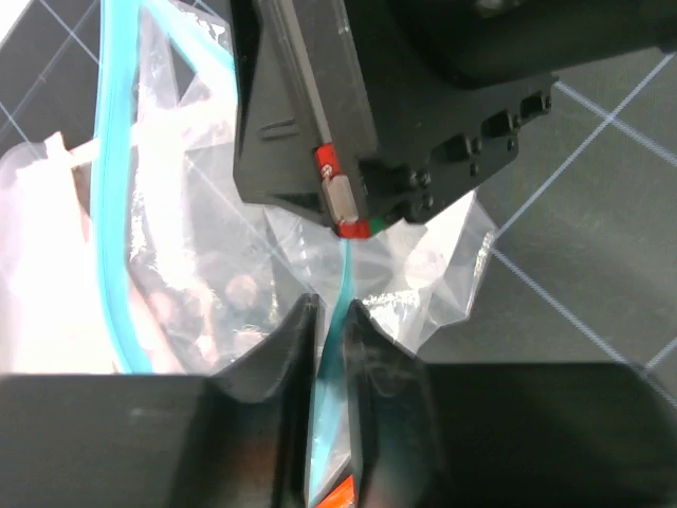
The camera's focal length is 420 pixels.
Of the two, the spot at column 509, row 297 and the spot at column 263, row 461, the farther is the spot at column 509, row 297.
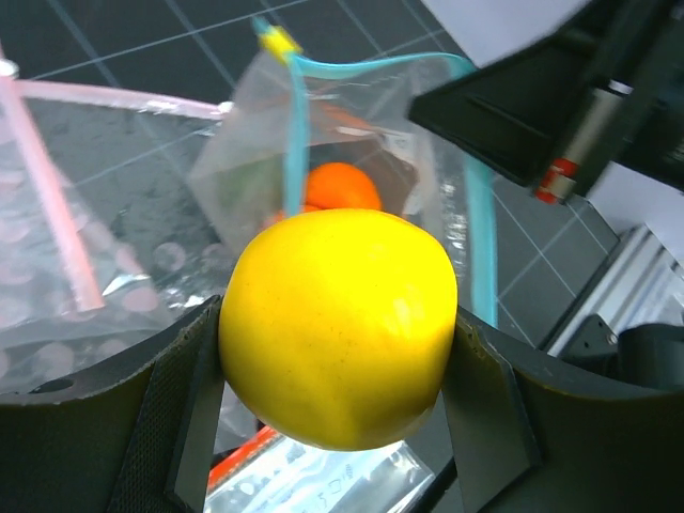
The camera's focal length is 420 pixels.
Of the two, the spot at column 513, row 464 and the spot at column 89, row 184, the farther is the spot at column 89, row 184.
